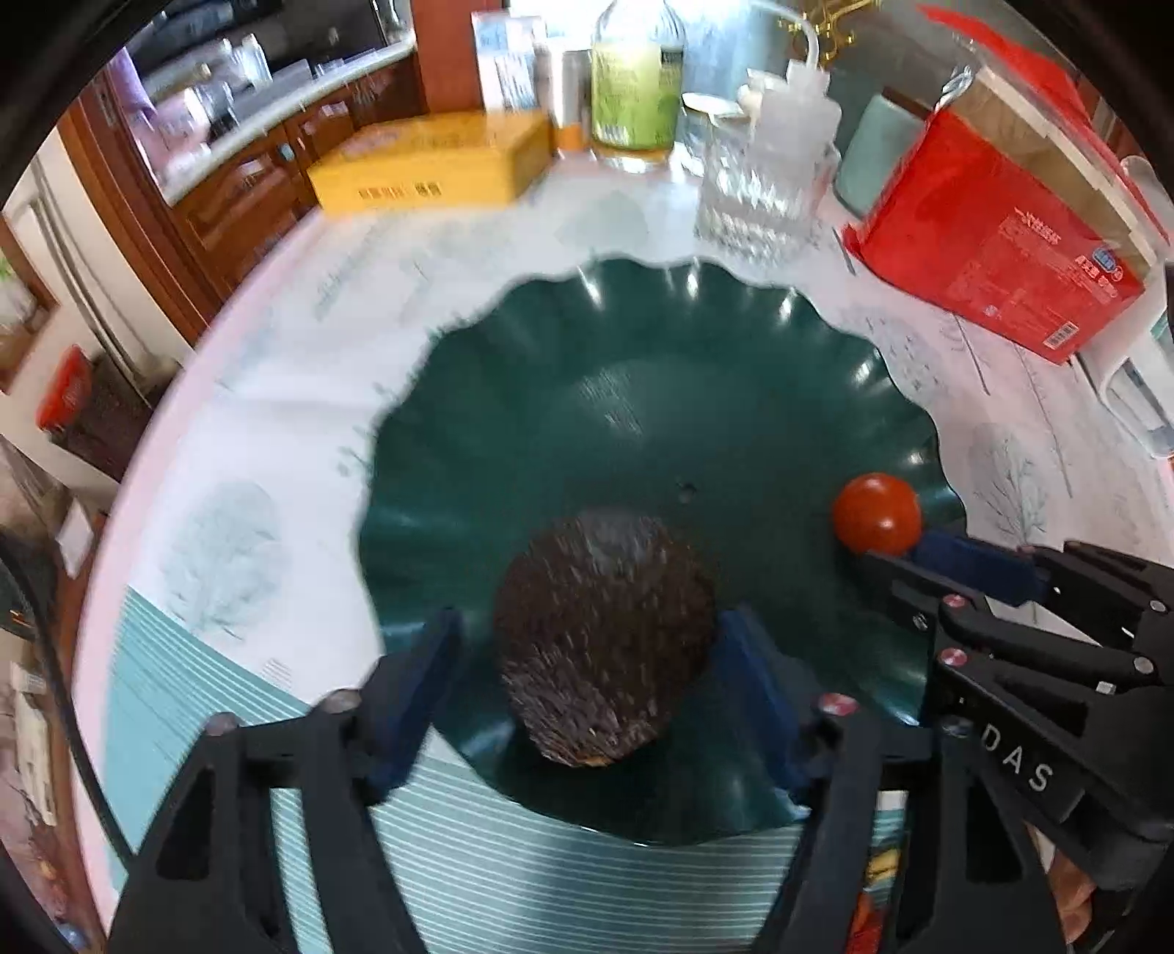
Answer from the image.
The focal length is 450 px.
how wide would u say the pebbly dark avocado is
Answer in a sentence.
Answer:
That'd be about 57 mm.
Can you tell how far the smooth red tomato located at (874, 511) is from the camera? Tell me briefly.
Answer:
About 143 mm.
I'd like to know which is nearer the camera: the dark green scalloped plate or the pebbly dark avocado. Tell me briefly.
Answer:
Going with the pebbly dark avocado.
